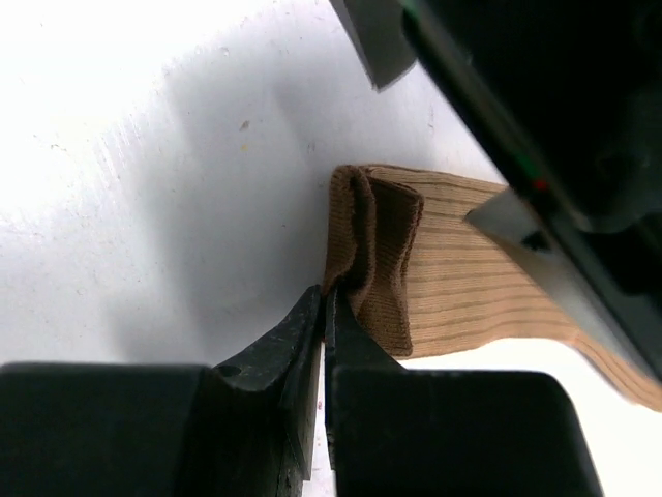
closer one (the spot at 257,237, the spot at 9,168) - The spot at 9,168
proximity winner the spot at 404,147 vs the spot at 191,241 - The spot at 191,241
sensor-to-spot at 136,116 distance - 11.7 cm
Distance (the spot at 257,237, the spot at 136,116) - 5.2 cm
camera-to-spot at 13,281 distance - 11.0 cm
range the spot at 93,231 to the spot at 9,168 - 2.5 cm
